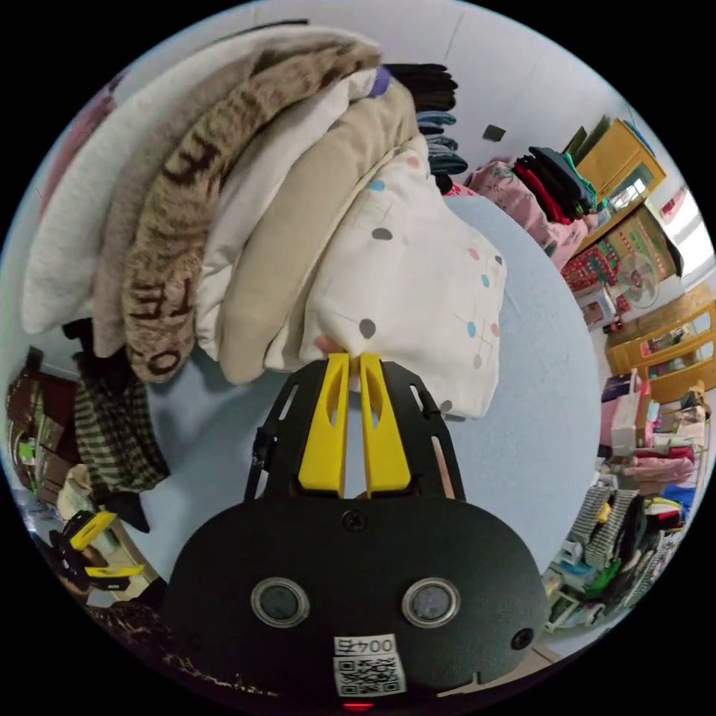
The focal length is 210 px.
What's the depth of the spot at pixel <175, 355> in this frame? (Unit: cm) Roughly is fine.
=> 16
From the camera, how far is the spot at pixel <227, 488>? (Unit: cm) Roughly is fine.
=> 25
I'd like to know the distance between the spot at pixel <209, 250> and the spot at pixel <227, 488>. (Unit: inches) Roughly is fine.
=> 13
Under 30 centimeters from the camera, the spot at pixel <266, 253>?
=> Yes
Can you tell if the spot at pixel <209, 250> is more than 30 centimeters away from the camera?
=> No
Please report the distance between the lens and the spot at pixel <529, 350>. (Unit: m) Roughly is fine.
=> 0.35
